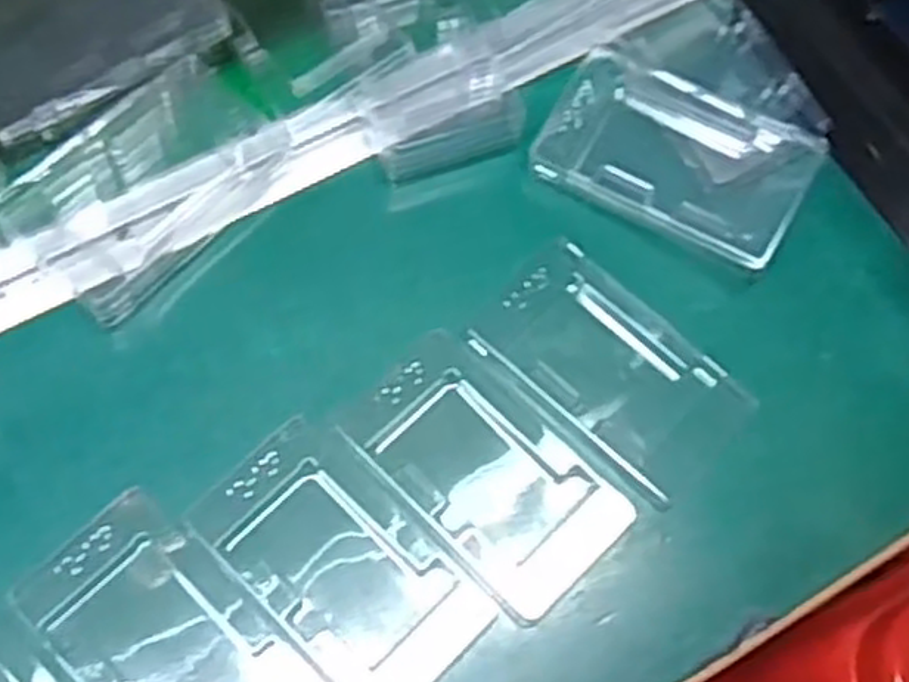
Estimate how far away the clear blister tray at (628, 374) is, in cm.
48.6
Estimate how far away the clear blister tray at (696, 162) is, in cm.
51.0
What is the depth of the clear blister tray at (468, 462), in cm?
46.6
